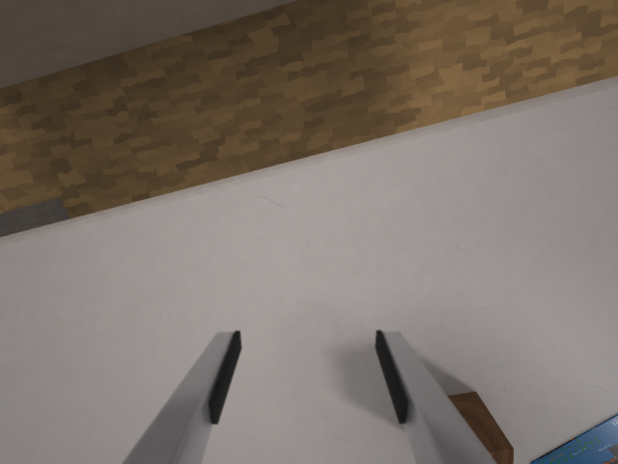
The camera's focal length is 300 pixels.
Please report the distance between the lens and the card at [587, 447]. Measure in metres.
0.21 metres

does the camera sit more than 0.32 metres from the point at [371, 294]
No

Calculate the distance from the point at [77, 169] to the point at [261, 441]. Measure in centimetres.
83 centimetres

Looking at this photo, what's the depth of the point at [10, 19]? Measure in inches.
18 inches

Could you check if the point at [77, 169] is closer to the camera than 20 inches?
No

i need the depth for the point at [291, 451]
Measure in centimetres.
20 centimetres

